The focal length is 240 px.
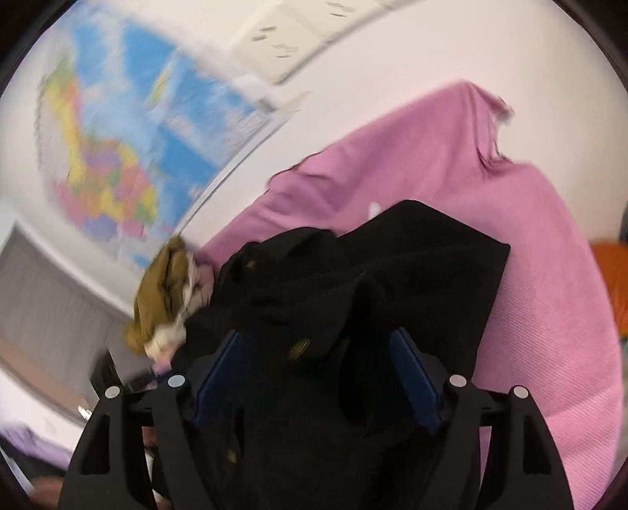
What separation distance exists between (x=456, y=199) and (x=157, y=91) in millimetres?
447

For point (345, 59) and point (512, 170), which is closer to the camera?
point (512, 170)

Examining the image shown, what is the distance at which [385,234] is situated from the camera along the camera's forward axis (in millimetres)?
233

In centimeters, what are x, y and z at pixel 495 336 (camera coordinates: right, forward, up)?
(12.4, 12.9, -4.8)

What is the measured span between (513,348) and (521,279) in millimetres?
48

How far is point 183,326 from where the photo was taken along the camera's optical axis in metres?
0.462

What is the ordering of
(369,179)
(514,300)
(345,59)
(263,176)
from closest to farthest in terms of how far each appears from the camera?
1. (514,300)
2. (345,59)
3. (369,179)
4. (263,176)

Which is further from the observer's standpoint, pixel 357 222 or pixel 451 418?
pixel 357 222

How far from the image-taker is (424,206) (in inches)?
8.22

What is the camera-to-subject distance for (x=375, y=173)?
1.030 ft

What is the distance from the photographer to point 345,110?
26.7 cm

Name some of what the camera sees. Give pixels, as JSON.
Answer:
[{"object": "black coat", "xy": [353, 282]}]

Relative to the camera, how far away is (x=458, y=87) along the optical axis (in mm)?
191

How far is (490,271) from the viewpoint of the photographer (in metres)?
0.143

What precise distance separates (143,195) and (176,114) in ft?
0.837

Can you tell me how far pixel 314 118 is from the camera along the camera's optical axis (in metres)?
0.285

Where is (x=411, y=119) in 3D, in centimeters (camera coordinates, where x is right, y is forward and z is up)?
(11.9, 24.3, 18.4)

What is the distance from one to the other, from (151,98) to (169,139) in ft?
0.296
